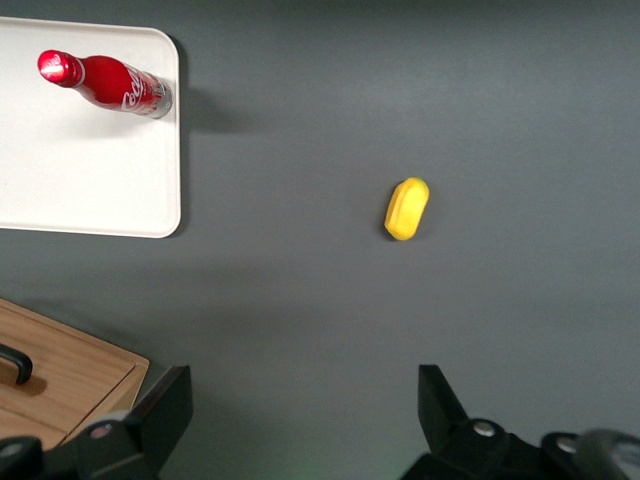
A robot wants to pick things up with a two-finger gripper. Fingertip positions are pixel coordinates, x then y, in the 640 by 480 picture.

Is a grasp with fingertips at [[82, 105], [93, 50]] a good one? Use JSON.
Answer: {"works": true}

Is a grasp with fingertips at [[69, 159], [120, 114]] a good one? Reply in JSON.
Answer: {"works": false, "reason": "misses"}

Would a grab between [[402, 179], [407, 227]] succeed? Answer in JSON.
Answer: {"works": false, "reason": "finger_hits_object"}

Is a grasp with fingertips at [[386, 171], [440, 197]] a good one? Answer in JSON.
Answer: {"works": true}

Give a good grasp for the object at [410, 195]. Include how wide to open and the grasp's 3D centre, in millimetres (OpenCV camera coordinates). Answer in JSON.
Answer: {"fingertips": [[374, 198], [432, 217]], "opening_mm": 82, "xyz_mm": [105, -44, 514]}

